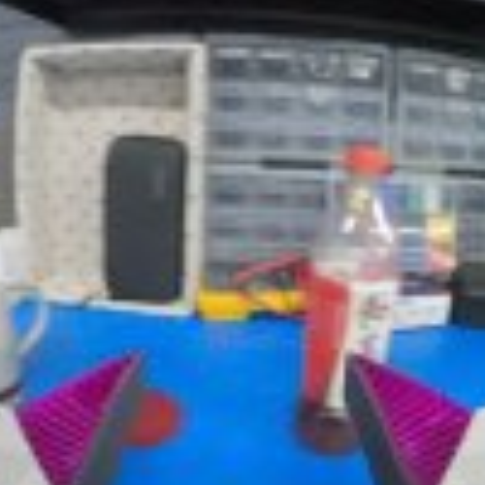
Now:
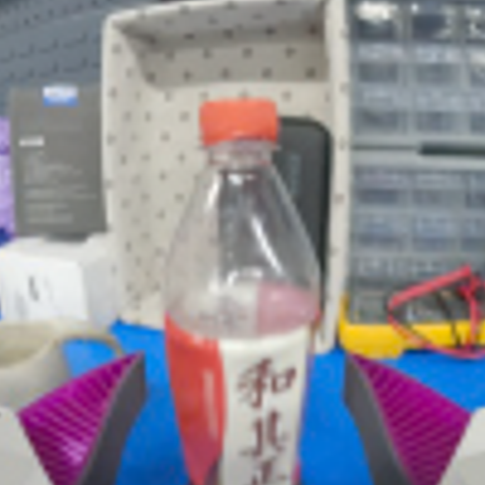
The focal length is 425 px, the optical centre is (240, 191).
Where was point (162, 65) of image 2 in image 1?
[63, 91]
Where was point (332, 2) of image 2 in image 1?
[194, 53]
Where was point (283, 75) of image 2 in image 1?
[156, 103]
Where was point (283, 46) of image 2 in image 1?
[157, 80]
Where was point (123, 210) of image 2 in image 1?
[30, 207]
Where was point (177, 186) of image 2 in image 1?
[69, 189]
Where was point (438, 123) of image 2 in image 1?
[276, 142]
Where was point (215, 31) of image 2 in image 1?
[106, 68]
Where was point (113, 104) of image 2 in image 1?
[27, 121]
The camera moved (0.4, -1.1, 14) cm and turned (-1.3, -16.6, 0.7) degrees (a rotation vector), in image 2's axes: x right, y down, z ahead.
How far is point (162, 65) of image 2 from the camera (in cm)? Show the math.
Same point in image 1: (63, 91)
Lens distortion: too large to triangulate
Depth by eye: about 48.2 cm
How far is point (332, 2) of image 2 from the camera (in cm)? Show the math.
Same point in image 1: (194, 53)
Lens distortion: too large to triangulate
Depth by eye: about 34.8 cm
